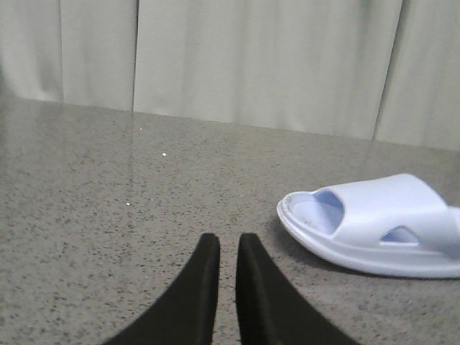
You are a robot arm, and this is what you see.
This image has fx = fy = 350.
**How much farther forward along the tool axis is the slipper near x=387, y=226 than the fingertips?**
The slipper near x=387, y=226: 13.5 centimetres.

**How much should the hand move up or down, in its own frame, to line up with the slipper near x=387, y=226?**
It's 7.0 centimetres down.

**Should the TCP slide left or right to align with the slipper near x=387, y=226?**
Right!

